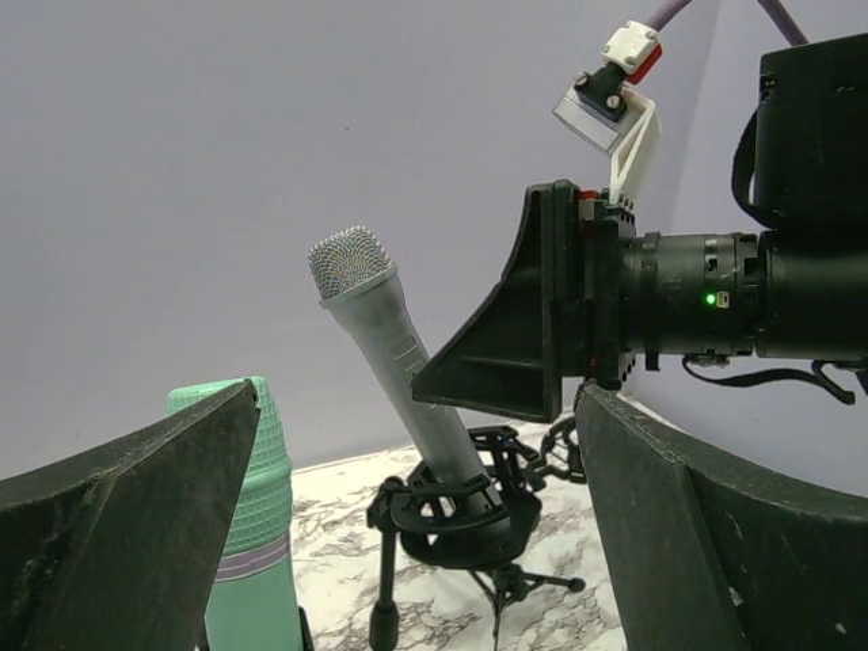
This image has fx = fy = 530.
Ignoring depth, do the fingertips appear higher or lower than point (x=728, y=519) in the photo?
In the photo, the fingertips appear higher than point (x=728, y=519).
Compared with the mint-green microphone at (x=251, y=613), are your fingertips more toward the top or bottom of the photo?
The fingertips are nearer the top of the photo than the mint-green microphone at (x=251, y=613).
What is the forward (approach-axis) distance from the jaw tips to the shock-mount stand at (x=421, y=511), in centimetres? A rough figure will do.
Only counting the approach direction, the shock-mount stand at (x=421, y=511) is forward of the fingertip plane by 4 centimetres.
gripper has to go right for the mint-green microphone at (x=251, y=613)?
no
